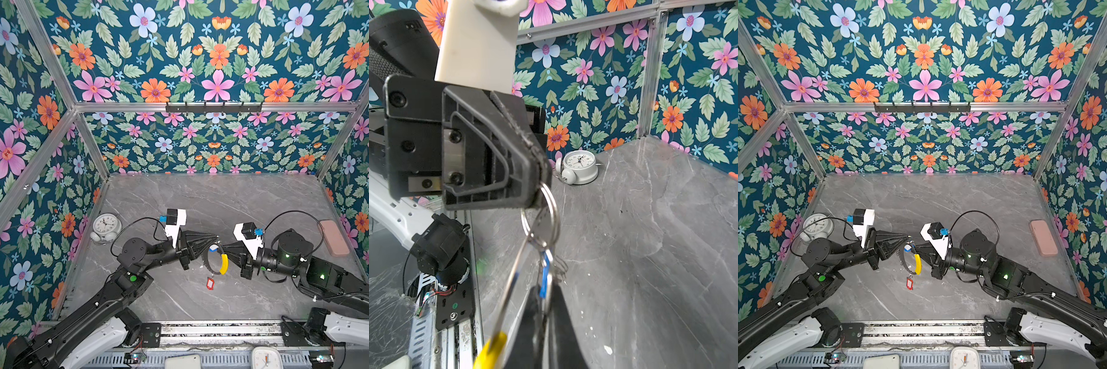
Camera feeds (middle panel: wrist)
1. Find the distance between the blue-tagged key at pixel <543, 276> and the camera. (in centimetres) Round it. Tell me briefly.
The depth of the blue-tagged key at pixel <543, 276> is 8cm.
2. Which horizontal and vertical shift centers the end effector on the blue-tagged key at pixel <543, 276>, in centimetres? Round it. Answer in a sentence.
To face the blue-tagged key at pixel <543, 276> head-on, the hand should translate 0cm to the right and 2cm up.
